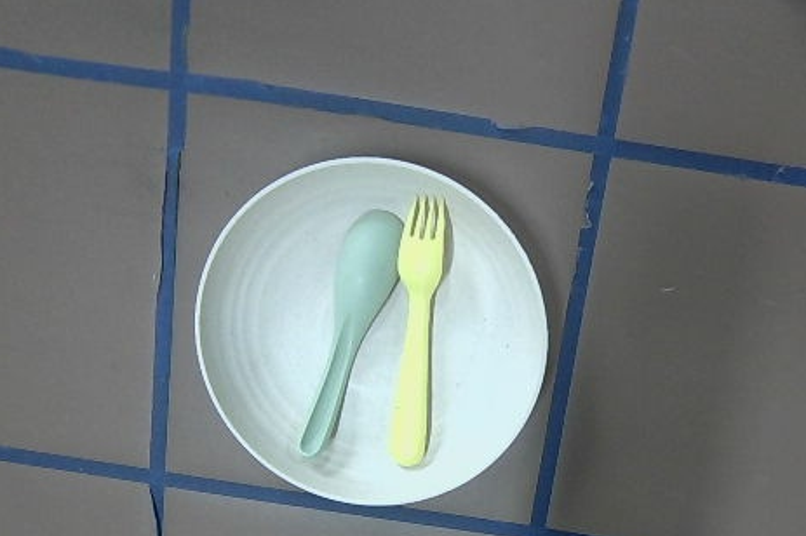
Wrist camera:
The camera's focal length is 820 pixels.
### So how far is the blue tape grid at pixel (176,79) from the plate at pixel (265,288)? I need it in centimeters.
12.3 cm

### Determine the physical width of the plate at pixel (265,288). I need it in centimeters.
19.9 cm

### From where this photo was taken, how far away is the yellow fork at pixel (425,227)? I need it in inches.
17.8 in

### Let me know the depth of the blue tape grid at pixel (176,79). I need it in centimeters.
45.0 cm

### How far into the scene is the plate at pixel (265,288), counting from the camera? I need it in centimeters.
47.2 cm

